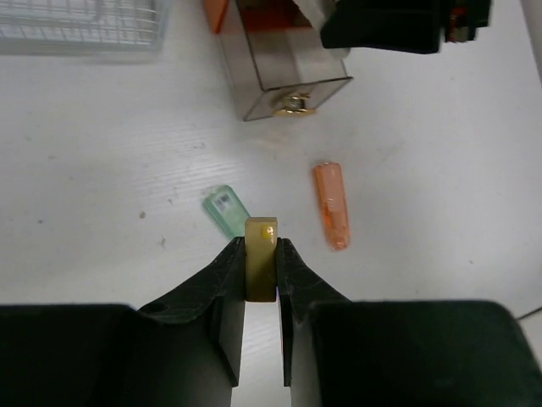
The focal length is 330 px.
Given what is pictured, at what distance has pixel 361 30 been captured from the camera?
211mm

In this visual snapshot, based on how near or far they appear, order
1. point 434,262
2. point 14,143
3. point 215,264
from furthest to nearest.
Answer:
point 434,262, point 14,143, point 215,264

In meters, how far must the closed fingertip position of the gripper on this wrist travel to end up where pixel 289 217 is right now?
0.165

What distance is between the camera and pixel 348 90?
356 mm

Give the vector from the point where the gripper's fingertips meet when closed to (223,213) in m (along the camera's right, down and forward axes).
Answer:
(-0.036, -0.012, 0.129)

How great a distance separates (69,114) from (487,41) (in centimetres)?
51.6

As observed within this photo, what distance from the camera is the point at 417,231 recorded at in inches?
14.41

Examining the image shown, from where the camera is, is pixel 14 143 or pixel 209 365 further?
pixel 14 143

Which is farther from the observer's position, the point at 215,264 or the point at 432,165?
the point at 432,165

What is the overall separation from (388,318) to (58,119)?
29.5 centimetres

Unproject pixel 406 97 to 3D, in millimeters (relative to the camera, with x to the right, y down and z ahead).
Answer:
(156, -130, 385)

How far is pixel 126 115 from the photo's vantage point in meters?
0.272

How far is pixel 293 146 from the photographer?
1.063ft

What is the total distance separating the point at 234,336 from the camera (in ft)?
0.320

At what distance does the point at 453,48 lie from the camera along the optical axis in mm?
423

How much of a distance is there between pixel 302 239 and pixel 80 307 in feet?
0.937

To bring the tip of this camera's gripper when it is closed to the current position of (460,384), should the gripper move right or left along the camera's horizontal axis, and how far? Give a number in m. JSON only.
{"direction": "right", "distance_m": 0.023}

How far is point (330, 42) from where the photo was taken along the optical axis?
226mm

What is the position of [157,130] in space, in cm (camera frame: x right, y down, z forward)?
(-9.8, -6.6, 28.0)

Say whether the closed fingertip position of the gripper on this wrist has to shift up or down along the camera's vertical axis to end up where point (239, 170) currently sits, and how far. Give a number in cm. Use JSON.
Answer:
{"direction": "up", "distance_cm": 5.0}

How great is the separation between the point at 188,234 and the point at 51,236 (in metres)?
0.100

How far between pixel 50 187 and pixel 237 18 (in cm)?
19.2

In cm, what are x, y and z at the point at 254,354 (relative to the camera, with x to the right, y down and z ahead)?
(-1.6, 12.7, 28.6)

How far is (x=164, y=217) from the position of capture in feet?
0.897

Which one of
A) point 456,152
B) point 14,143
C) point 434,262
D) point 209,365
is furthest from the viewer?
point 456,152

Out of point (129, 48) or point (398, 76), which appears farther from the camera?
point (398, 76)

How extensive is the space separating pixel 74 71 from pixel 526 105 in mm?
555
